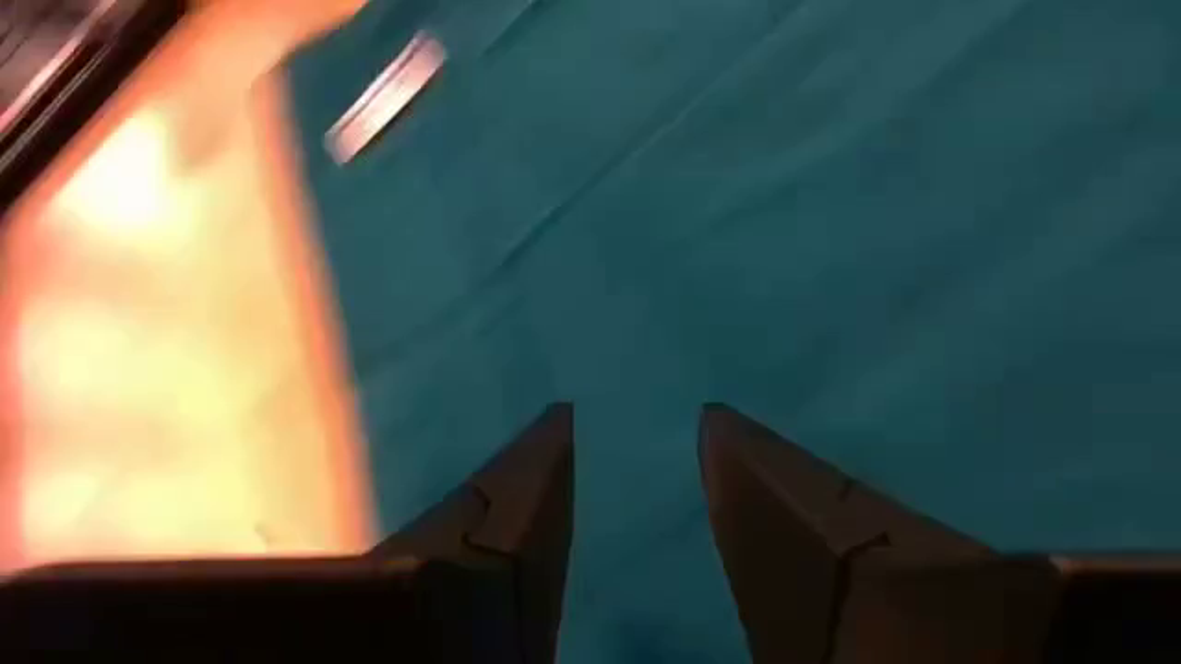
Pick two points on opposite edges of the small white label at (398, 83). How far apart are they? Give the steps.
Physical span ≈ 8.3 cm
Endpoints: (332, 154), (437, 43)
Apparent span = √((437 - 332)² + (154 - 43)²) = 153 px
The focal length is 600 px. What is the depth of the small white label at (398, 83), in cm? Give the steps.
Depth = focal length · physical span / apparent span = 600 · 8.3 / 153 = 32.5 cm
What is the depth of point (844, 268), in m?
0.183
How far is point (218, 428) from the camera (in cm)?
28.8
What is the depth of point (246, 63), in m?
0.414
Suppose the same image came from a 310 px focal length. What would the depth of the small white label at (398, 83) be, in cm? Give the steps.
Depth = focal length · physical span / apparent span = 310 · 8.3 / 153 = 16.8 cm
